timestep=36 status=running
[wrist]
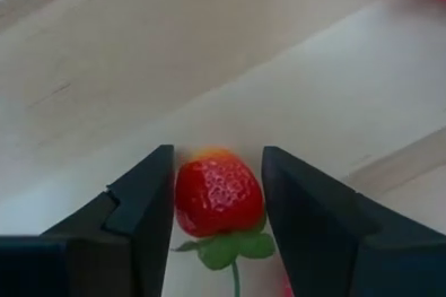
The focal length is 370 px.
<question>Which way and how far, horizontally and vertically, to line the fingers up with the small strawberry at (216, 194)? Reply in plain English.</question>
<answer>0.2 centimetres to the left and 0.4 centimetres down, then it's aligned.</answer>
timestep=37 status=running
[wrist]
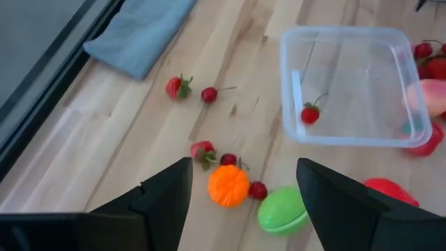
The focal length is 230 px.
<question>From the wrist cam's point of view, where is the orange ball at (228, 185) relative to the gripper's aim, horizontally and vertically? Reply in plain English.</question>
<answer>Shift 0.6 centimetres to the left and 10.5 centimetres down.</answer>
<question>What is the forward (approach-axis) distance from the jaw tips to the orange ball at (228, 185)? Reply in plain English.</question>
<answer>Roughly 13.9 centimetres.</answer>
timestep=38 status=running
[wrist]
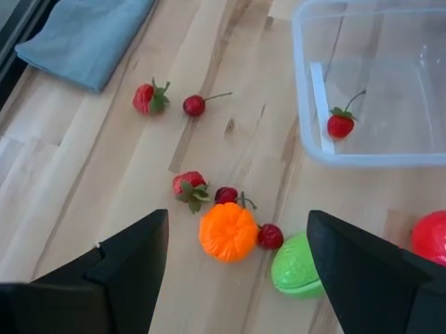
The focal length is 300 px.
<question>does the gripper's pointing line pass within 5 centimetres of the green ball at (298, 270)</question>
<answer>Nope</answer>
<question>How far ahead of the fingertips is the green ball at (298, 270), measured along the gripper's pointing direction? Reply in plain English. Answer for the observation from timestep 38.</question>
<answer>10.6 centimetres in the pointing direction.</answer>
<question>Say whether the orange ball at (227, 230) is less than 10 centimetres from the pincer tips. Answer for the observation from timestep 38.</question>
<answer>Nope</answer>
